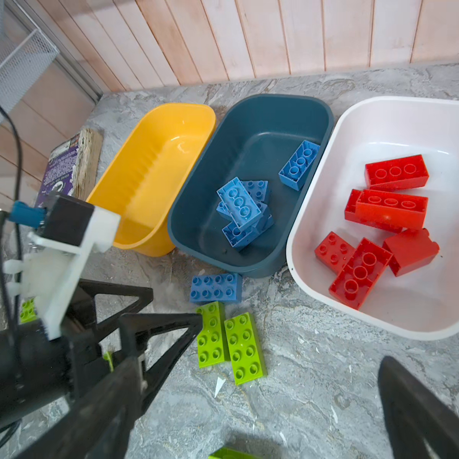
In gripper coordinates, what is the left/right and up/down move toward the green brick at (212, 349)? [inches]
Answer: left: 1.9 inches and down: 6.3 inches
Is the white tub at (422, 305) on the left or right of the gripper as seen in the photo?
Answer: right
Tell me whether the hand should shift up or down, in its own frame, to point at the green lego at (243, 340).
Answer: down
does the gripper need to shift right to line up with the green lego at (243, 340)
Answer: no
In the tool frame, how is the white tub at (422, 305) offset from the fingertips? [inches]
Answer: right: 6.7 inches, down: 3.9 inches and forward: 5.3 inches
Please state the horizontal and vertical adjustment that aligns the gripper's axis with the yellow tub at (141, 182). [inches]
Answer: left: 8.1 inches and down: 2.3 inches
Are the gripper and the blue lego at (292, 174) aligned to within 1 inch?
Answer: no
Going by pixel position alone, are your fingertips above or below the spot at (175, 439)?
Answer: above
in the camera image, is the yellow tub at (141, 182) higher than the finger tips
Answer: yes
